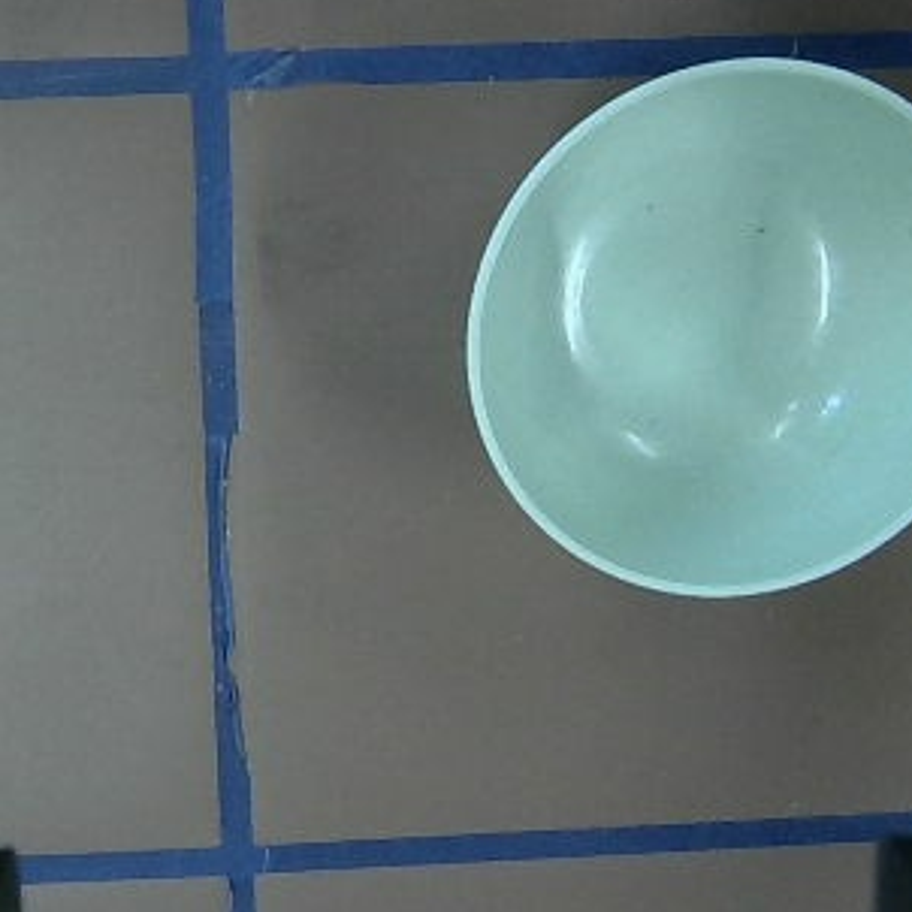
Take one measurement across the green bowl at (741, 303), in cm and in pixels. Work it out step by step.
Physical span ≈ 13.6 cm
Opposite edges: (739, 61), (739, 593)
Apparent span = 593 − 61 = 532 px
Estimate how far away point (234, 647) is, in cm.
42.2
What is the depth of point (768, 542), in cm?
37.5
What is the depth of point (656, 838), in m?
0.44
